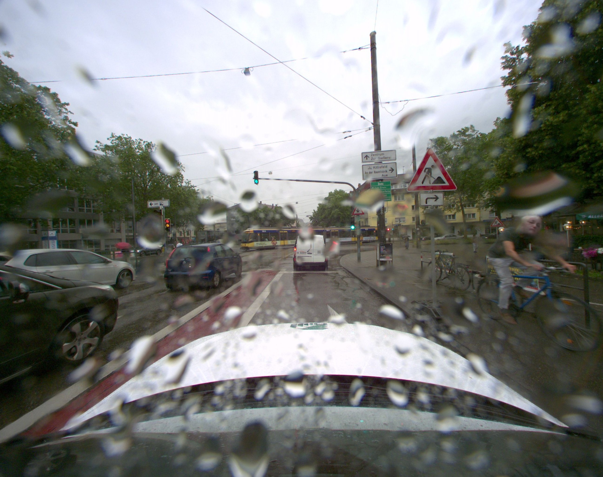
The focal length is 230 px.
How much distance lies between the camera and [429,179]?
12.6 ft

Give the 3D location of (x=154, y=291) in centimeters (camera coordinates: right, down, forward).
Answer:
(-440, 157, 657)

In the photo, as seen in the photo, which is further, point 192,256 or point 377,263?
point 377,263

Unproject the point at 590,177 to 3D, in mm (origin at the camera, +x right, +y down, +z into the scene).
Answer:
(14905, -3086, 11824)

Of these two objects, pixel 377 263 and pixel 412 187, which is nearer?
pixel 412 187

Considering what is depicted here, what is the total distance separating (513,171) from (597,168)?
431 centimetres

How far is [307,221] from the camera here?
1088cm

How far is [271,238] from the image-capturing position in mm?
33803

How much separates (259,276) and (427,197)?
282 inches

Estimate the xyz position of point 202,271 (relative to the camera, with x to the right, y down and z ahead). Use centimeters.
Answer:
(-316, 105, 694)

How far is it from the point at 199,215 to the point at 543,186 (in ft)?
249

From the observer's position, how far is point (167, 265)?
272 inches

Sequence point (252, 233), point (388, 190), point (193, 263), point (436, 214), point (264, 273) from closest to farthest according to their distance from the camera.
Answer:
point (193, 263), point (264, 273), point (388, 190), point (252, 233), point (436, 214)

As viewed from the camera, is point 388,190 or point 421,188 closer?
point 421,188

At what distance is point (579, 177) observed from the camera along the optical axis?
475 inches

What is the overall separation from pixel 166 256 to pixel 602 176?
19.9m

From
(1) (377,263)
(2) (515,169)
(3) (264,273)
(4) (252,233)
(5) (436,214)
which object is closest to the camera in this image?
(3) (264,273)

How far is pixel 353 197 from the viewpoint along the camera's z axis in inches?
473

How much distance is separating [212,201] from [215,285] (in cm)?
7939

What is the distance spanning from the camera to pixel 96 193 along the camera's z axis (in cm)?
3583

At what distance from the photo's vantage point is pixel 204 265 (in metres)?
6.86

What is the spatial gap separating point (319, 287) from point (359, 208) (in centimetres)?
659

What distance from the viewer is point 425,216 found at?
176ft
